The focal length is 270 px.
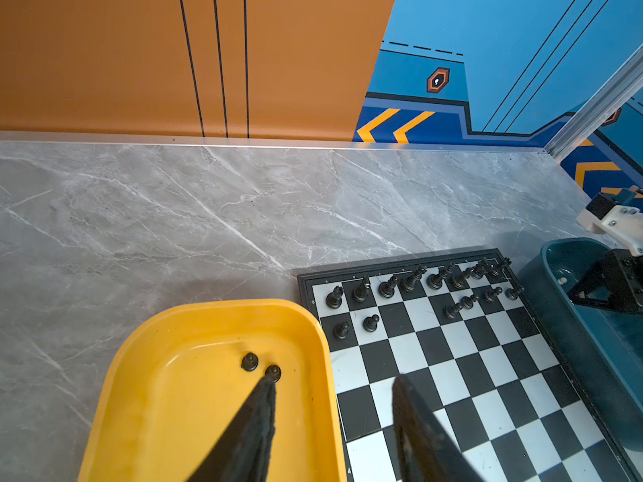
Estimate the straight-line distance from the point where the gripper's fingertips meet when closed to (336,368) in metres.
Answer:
0.193

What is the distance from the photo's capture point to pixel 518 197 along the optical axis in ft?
1.727

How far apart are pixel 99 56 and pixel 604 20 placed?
816 millimetres

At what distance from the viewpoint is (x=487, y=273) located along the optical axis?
35.6 centimetres

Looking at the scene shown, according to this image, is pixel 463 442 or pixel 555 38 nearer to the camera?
pixel 463 442

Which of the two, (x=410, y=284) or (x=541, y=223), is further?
(x=541, y=223)

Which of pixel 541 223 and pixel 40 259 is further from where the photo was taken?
pixel 541 223

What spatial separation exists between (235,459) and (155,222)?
1.132 feet

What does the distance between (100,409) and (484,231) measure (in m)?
0.519

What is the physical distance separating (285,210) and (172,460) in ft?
0.901

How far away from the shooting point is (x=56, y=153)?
37.2 cm

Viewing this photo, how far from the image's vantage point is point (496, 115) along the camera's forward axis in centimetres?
58.1

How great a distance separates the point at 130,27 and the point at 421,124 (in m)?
0.496

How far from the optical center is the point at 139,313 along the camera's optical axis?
0.287 m

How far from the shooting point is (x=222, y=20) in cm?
35.1

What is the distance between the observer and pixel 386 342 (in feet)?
0.971

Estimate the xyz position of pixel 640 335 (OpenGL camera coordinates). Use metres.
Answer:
(0.454, -0.125, -0.364)

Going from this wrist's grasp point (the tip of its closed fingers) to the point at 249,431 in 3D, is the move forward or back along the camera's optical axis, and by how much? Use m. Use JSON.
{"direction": "back", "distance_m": 0.024}

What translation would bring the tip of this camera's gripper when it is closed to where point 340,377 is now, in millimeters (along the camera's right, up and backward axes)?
(16, -77, -175)

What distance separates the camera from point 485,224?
463mm

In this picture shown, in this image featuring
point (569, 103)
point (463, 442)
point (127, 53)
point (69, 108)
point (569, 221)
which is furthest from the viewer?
point (569, 103)

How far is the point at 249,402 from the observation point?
0.268ft

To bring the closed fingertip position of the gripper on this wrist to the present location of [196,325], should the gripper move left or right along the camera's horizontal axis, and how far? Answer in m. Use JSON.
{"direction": "left", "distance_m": 0.116}

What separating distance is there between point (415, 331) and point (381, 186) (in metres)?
0.241

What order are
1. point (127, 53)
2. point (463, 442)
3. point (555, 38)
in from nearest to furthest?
point (463, 442) → point (127, 53) → point (555, 38)

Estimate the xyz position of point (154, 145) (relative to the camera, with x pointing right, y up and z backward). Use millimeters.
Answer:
(-247, 134, -414)

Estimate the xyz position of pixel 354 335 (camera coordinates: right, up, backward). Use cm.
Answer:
(3.7, -9.6, -29.4)
